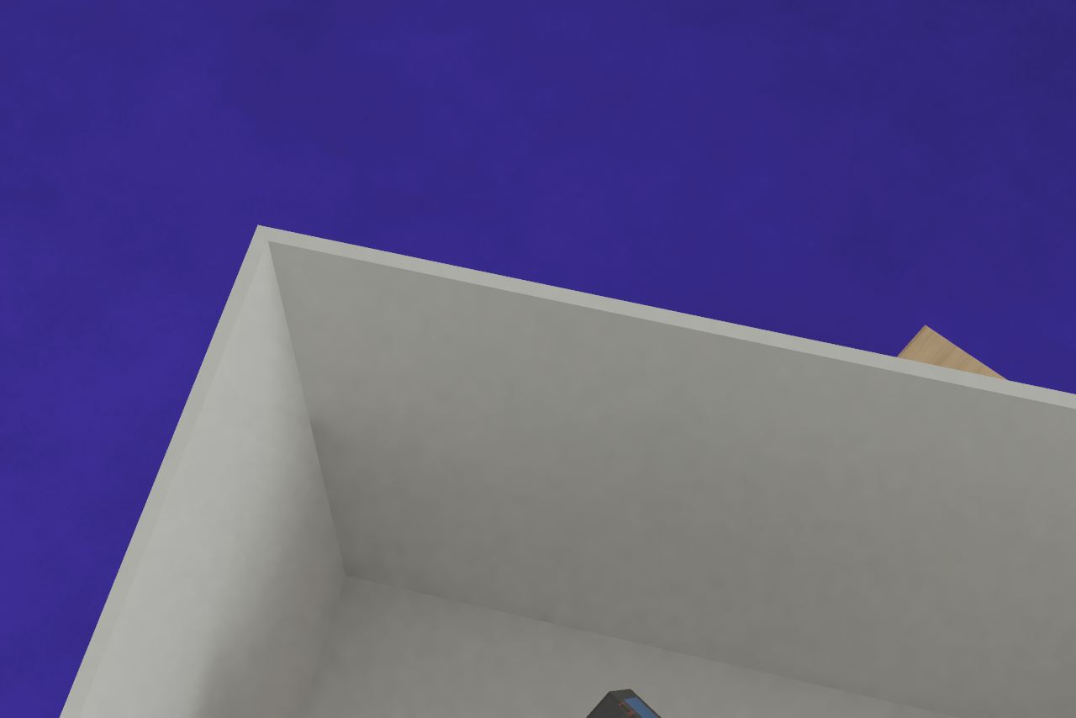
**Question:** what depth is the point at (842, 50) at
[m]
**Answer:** The depth is 0.775m.

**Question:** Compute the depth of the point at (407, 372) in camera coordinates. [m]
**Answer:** Approximately 0.497m.

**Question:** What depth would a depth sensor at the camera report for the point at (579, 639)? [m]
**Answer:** I'd say 0.628m.

